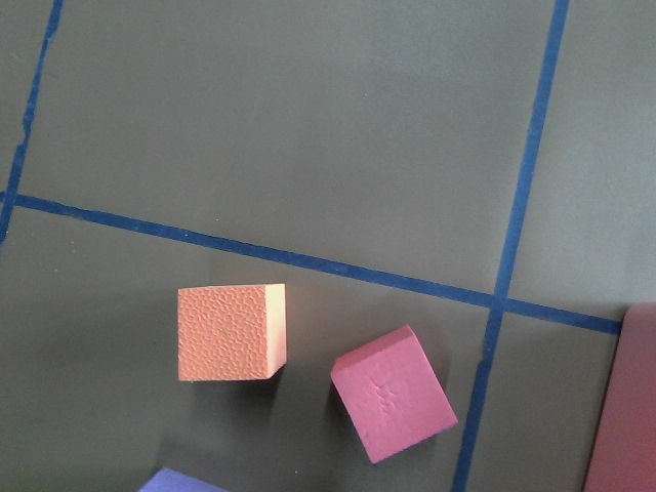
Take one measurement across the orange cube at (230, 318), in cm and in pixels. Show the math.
True span ≈ 6.0 cm
Opposite edges: (230, 286), (232, 379)
Span in pixels = √((232 - 230)² + (379 - 286)²) = 93 px
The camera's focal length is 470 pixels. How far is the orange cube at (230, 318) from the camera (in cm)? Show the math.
Distance = focal length · true span / span in pixels = 470 · 6.0 / 93 = 30.3 cm
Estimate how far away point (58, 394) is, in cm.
37.8
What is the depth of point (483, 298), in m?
0.351
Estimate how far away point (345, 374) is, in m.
0.301
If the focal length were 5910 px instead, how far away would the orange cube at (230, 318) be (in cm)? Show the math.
Distance = focal length · true span / span in pixels = 5910 · 6.0 / 93 = 381.3 cm
